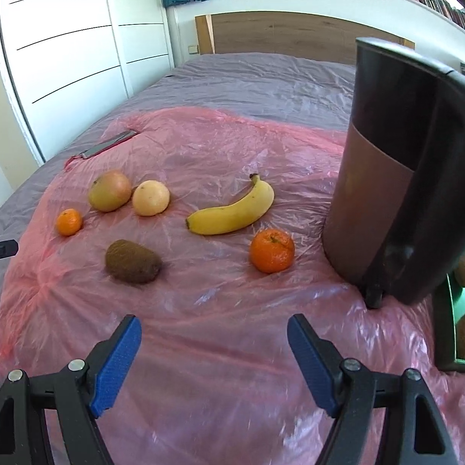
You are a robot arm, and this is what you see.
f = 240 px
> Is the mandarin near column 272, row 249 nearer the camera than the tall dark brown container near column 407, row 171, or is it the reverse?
tall dark brown container
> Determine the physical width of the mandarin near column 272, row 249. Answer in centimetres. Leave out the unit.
4.8
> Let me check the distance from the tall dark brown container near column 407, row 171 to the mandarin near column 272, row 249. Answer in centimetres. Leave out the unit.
15.0
